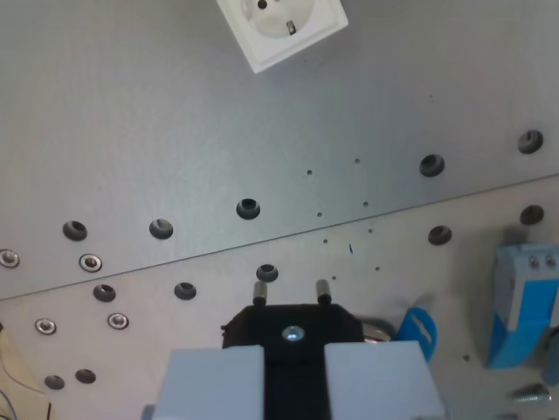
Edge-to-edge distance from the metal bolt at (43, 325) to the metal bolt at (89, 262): 6.4 centimetres
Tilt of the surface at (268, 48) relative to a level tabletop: 2°
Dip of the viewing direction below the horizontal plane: 63°
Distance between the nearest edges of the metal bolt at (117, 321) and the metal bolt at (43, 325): 4.4 centimetres
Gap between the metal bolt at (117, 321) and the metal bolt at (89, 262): 4.5 centimetres
